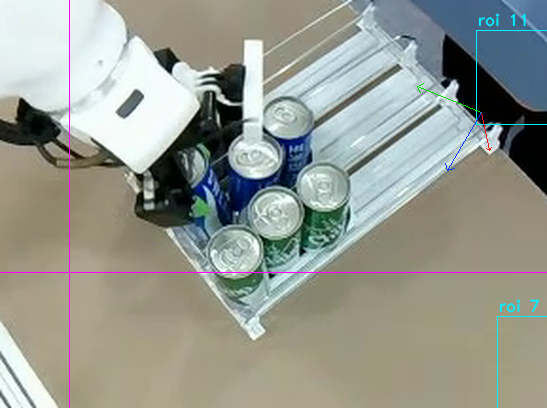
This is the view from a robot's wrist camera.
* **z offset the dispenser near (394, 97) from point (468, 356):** 12.3 centimetres
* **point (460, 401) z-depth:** 68.8 centimetres
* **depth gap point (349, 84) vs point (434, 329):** 11.8 centimetres
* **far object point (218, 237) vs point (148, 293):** point (148, 293)
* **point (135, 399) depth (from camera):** 70.6 centimetres
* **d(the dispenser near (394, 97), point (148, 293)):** 38.0 centimetres
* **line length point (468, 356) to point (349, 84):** 36.1 centimetres
